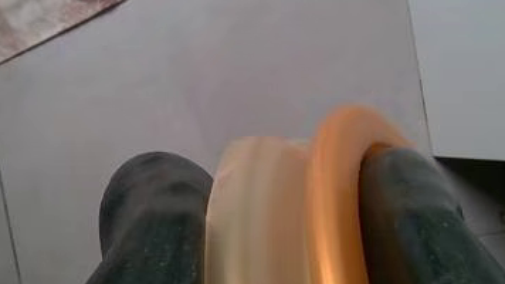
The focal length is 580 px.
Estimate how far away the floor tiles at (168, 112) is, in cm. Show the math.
Physical size ≈ 50.5 cm
Opposite edges: (4, 186), (406, 7)
Size in pixels = √((406 − 4)² + (186 − 7)²) = 440 px
Distance = focal length × physical size / size in pixels = 580 × 50.5 / 440 = 66.6 cm
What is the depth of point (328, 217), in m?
0.076
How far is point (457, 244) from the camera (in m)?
0.067
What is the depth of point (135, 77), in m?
0.647
